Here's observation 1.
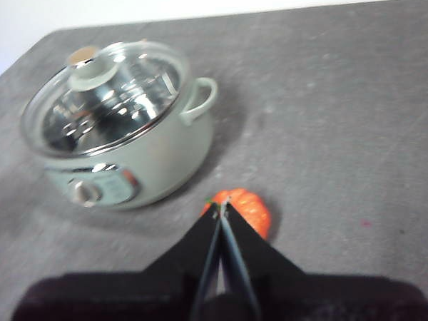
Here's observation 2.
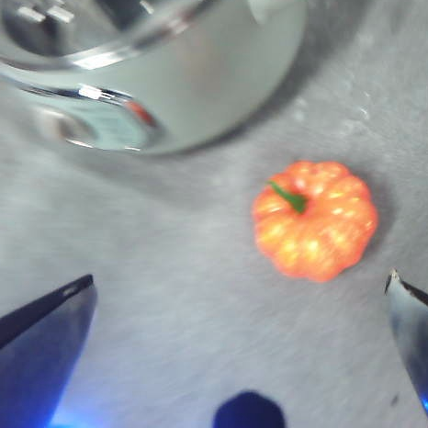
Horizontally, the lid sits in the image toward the left.
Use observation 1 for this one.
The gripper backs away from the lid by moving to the right.
